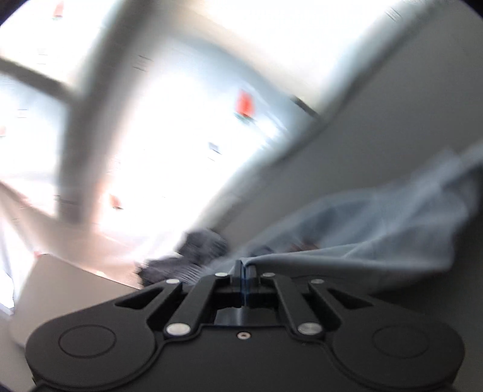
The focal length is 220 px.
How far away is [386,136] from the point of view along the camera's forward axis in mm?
301

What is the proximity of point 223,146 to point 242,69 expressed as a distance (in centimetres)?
19.6

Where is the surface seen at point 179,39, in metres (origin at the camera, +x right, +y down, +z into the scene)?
(-0.135, -0.341, 0.342)

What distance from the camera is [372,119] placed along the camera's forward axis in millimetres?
343

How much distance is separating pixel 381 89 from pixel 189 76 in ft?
1.296

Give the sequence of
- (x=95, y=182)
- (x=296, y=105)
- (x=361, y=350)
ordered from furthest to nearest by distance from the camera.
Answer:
1. (x=95, y=182)
2. (x=296, y=105)
3. (x=361, y=350)

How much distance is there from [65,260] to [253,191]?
29.96 inches

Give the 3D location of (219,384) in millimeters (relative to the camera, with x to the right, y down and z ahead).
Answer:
(-6, 38, 37)

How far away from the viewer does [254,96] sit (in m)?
0.453

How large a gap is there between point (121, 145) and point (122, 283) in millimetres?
528

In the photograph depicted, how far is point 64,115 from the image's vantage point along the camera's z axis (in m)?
0.413

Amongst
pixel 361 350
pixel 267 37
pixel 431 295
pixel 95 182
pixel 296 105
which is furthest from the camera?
pixel 95 182

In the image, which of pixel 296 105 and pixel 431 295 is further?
pixel 296 105

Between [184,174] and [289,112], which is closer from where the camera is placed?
[289,112]

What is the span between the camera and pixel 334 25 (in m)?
0.337

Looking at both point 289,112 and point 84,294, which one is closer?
point 289,112

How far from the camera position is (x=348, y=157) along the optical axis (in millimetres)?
366

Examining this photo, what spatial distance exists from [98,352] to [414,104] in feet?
1.416

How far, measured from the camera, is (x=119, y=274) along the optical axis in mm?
753

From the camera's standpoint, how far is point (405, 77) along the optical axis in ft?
0.946

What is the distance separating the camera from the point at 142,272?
0.757 meters

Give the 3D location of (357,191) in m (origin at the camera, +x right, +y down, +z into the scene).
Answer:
(0.171, -0.029, 0.321)

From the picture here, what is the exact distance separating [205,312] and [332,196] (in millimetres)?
341
